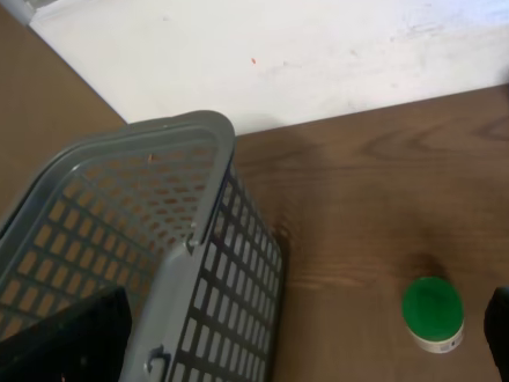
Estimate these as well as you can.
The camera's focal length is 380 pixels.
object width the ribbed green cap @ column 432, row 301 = 2.4 in
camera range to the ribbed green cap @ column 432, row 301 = 16.3 in
